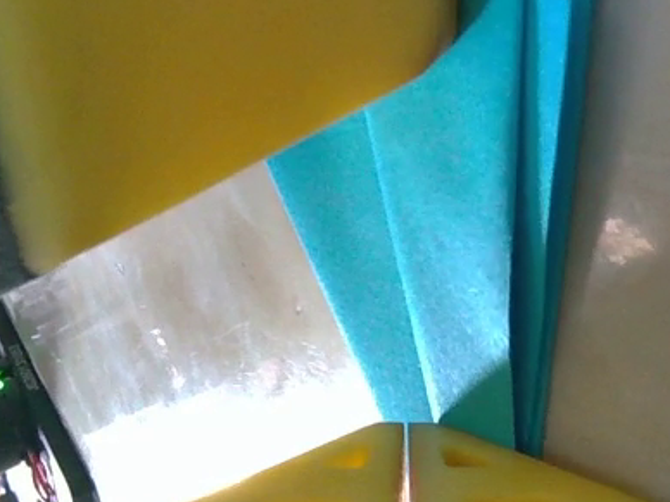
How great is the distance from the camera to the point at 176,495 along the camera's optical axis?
0.766 feet

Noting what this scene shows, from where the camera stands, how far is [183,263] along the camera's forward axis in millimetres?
166

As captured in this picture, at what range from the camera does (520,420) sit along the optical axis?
8.1cm

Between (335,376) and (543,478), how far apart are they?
5.2 cm

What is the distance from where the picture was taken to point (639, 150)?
5.9cm

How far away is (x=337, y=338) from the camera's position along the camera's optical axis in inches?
4.55

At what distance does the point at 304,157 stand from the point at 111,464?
254 mm

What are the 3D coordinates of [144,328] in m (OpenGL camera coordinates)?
(-0.056, -0.023, -0.210)

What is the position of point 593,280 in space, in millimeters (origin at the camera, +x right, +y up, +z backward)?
(27, -3, -68)

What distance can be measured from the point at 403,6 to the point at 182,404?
0.161 metres

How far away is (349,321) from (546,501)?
0.042 metres

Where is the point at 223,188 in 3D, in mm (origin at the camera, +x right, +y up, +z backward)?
(-22, 13, -137)

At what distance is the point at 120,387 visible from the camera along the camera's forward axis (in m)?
0.259

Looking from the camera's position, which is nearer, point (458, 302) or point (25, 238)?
point (25, 238)

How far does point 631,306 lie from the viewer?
0.212ft

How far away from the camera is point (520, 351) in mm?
77

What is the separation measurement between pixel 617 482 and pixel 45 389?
40.2 cm

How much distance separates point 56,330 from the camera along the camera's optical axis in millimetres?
335

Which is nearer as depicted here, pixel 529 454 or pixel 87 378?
pixel 529 454

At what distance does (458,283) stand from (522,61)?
0.028 metres

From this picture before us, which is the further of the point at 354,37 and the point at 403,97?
the point at 403,97

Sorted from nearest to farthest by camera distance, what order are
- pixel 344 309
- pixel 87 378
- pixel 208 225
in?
1. pixel 344 309
2. pixel 208 225
3. pixel 87 378

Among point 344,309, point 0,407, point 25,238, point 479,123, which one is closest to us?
point 25,238
